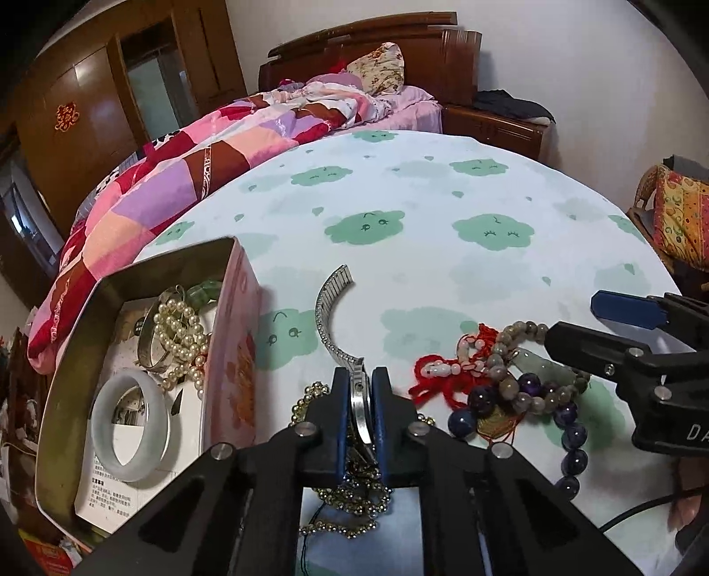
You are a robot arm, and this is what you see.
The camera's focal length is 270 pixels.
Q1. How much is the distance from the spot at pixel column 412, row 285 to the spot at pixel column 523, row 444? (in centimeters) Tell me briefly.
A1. Best guess: 11.6 centimetres.

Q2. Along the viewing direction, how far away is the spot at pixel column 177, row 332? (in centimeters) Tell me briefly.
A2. Estimated at 13.2 centimetres.

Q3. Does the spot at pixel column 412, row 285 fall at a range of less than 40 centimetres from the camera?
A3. Yep

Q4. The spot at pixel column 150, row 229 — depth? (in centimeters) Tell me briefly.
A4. Estimated at 53.9 centimetres.

